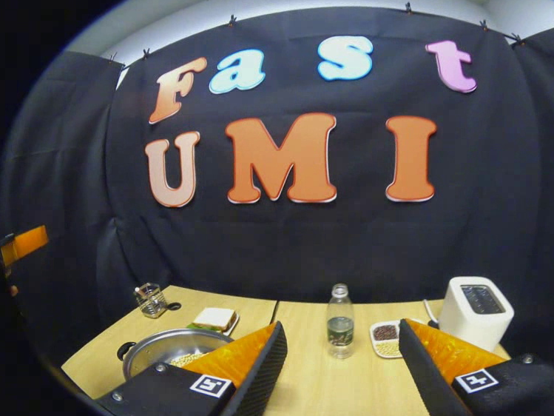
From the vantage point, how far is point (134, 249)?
93.4cm

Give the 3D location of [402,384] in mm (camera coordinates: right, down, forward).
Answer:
(220, 404, 295)

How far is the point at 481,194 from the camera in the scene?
0.556 m

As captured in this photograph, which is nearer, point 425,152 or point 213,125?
point 425,152

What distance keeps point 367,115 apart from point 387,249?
49.4 cm

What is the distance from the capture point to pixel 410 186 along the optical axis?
0.642 meters

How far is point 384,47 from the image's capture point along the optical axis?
1.928 ft

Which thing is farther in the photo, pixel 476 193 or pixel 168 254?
pixel 168 254

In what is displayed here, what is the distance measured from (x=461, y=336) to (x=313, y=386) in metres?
0.331

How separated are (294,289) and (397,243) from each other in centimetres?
40.1

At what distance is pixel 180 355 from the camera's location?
39.8 centimetres

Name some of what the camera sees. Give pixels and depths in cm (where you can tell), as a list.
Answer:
- glass jar (150, 299)
- wooden table (322, 408)
- plate (233, 324): 59.1 cm
- pot (170, 346): 39.6 cm
- water bottle (340, 323)
- white toaster (476, 312): 28.6 cm

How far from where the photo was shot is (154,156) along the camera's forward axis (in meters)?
0.855

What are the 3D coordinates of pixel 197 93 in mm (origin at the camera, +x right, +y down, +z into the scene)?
(-340, -499, 796)

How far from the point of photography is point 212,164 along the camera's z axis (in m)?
0.794

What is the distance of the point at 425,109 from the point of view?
58.6cm

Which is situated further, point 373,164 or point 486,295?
point 373,164

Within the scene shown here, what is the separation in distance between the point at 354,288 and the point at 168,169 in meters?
0.849
